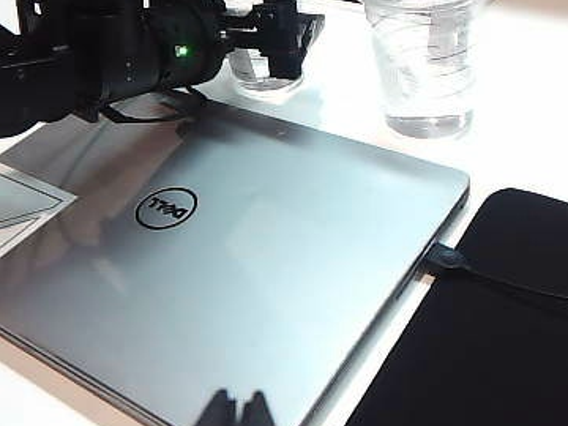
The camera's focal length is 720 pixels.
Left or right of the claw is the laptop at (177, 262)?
The laptop at (177, 262) lies to the gripper's left.

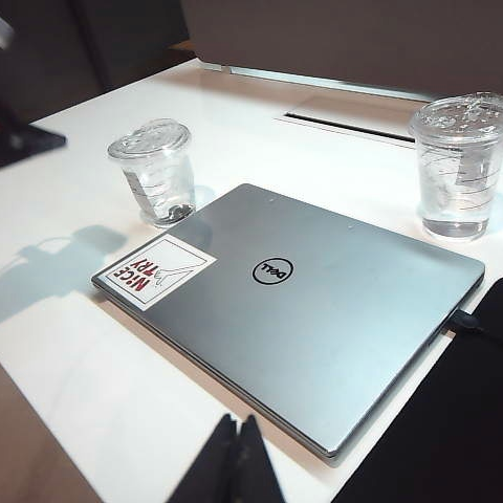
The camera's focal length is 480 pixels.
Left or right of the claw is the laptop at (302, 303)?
The laptop at (302, 303) lies to the gripper's right.

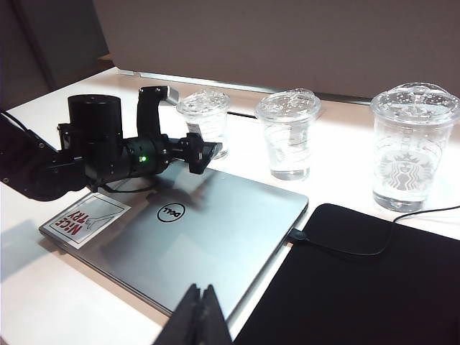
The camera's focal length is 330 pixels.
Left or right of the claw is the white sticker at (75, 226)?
The white sticker at (75, 226) lies to the gripper's left.

